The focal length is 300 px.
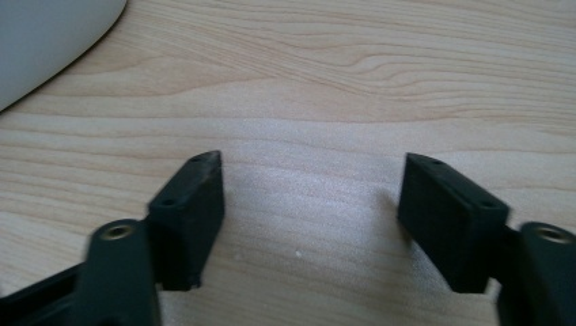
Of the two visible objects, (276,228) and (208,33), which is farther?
(208,33)

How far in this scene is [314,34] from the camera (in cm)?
14.6

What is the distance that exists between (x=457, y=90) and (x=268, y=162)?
90mm

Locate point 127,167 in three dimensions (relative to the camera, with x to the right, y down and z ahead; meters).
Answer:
(-0.061, 0.002, 0.112)

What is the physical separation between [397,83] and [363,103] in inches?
0.80

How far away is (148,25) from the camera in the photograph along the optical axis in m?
0.148

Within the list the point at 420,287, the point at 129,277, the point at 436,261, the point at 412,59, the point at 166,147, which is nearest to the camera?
the point at 129,277

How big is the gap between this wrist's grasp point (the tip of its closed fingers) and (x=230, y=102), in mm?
49

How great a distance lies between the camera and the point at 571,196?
0.357 ft

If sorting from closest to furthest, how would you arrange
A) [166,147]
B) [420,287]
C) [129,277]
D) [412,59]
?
[129,277] < [420,287] < [166,147] < [412,59]

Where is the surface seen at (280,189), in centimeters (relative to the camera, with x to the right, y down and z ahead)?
(-0.3, 1.0, 10.9)

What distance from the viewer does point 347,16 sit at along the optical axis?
152mm

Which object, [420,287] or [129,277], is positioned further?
[420,287]

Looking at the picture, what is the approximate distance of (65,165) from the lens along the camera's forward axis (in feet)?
0.370

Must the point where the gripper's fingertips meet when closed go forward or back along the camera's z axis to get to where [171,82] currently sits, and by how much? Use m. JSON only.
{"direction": "forward", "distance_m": 0.019}

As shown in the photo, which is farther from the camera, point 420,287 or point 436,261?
point 420,287

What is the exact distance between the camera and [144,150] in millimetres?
116

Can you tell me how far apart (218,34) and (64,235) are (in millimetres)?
108

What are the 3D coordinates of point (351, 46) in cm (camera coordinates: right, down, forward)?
(3.1, -5.6, 14.2)

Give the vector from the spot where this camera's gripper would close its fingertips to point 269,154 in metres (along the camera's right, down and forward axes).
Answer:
(-0.016, -0.010, 0.003)

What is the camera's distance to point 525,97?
0.425 ft

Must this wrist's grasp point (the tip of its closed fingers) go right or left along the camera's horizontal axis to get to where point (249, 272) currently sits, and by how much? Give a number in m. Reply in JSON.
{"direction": "left", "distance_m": 0.021}

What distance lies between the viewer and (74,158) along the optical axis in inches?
4.49

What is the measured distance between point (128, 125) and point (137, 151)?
0.046 feet

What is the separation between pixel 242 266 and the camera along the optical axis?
0.317 ft

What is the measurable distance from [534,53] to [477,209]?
5.04 inches
